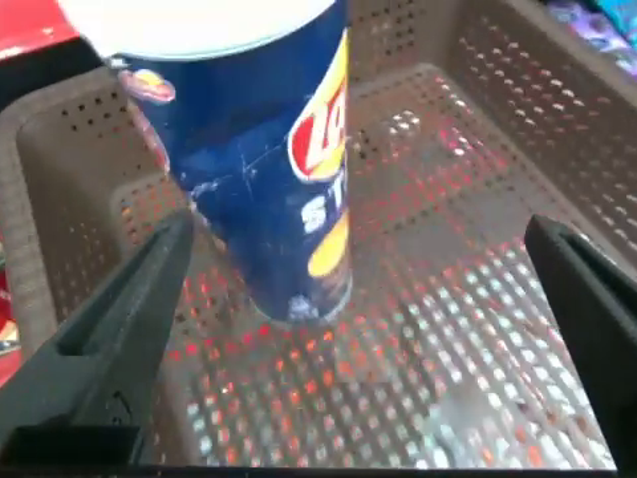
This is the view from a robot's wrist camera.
distance camera to pixel [474, 63] - 0.34 meters
estimated depth of pixel [239, 166] - 0.15 meters
camera depth of pixel [33, 437] - 0.06 meters
closest to lens, pixel [154, 307] or pixel [323, 177] - pixel [154, 307]
pixel [347, 238]/pixel [113, 28] closer to camera - pixel [113, 28]
real distance pixel [347, 238] to pixel [474, 63] - 0.20 meters
